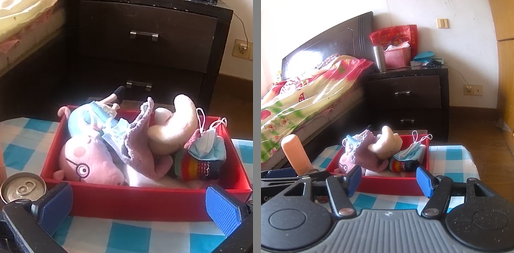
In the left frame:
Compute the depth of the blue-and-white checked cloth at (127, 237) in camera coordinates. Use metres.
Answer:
roughly 0.334 metres
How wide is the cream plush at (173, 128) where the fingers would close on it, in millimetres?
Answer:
roughly 74 millimetres
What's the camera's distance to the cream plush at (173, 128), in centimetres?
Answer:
roughly 33.2 centimetres
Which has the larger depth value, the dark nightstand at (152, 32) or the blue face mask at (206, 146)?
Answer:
the dark nightstand
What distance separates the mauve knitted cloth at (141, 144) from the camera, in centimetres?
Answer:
roughly 33.7 centimetres
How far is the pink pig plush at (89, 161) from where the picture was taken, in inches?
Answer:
roughly 13.9 inches
